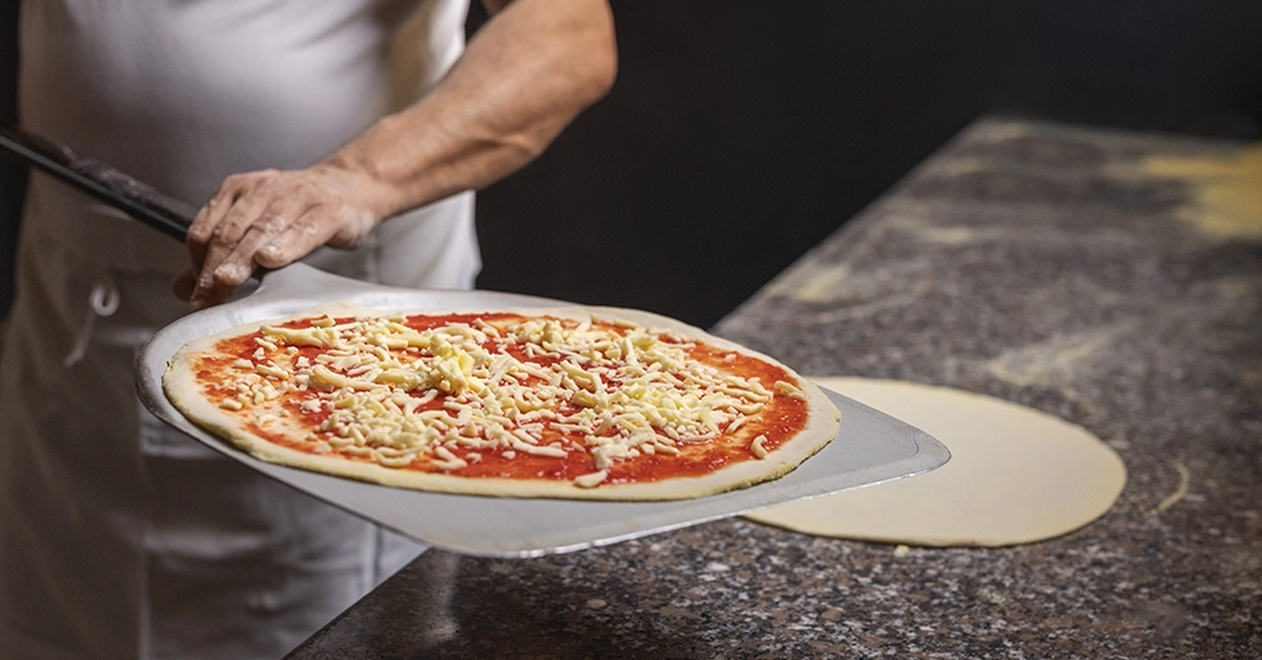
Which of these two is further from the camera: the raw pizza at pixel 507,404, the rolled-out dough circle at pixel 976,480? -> My answer is the rolled-out dough circle.
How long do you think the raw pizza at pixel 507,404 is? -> 318 millimeters or so.
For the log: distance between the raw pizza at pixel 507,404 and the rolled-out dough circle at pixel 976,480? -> About 353 millimeters, straight-line.
